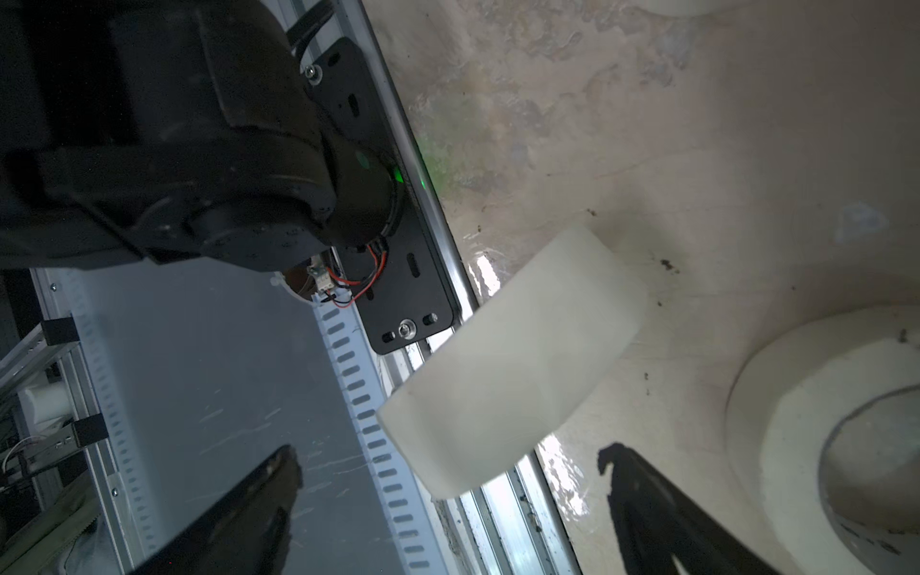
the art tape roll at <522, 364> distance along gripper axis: 8 mm
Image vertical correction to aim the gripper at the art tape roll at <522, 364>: Up
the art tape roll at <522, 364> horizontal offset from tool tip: 18 mm to the right
